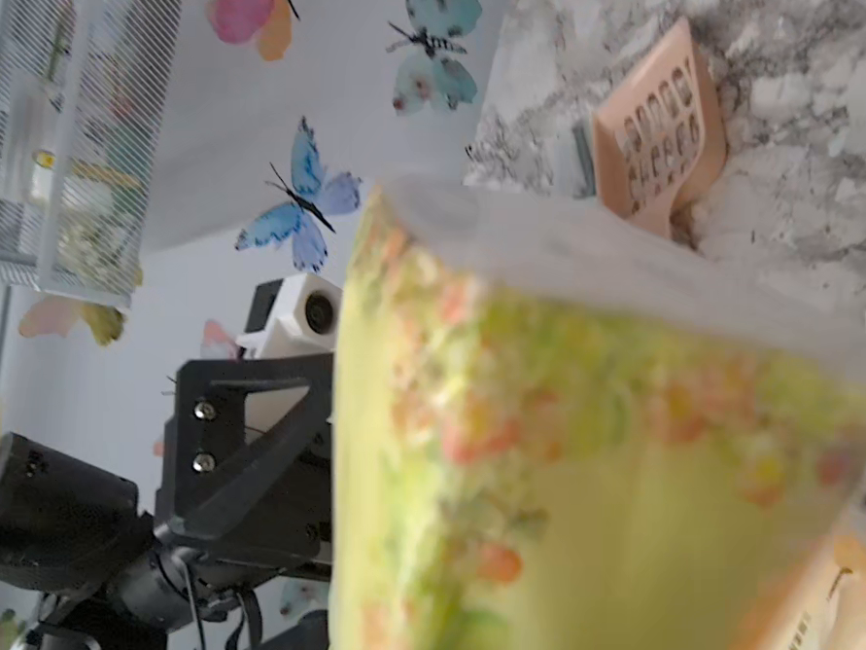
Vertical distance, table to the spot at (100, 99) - 31 cm
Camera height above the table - 26 cm
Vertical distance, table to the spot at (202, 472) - 24 cm
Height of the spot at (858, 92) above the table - 0 cm
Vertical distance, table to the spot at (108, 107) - 31 cm
